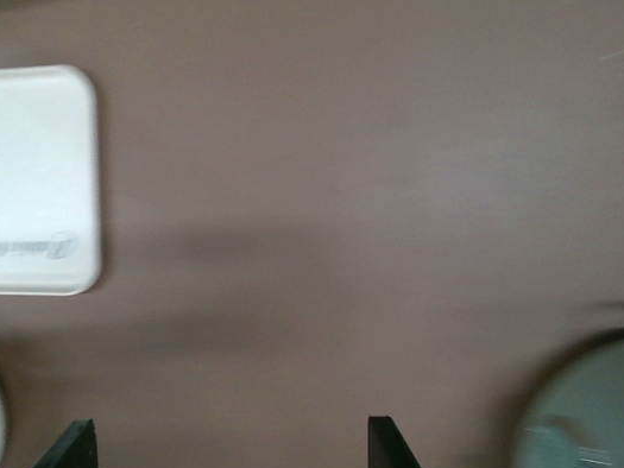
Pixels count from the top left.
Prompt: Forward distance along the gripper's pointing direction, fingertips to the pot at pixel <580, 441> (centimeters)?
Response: 15.9 cm

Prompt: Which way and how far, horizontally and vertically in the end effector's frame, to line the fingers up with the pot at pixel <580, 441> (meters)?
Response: 0.246 m right / 0.094 m down

